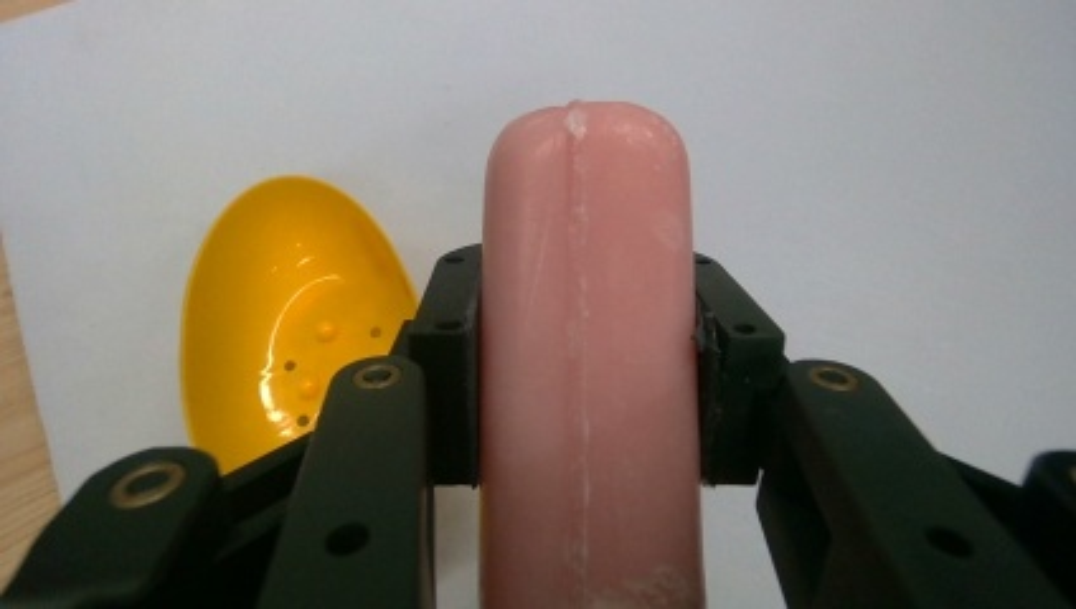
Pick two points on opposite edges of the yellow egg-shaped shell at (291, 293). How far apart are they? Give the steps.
Real size ≈ 7.9 cm
Endpoints: (184, 405), (367, 216)
Size in the image = √((367 − 184)² + (405 − 216)²) = 263 px
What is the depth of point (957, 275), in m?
0.246
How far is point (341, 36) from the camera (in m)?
0.278
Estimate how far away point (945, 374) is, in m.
0.229
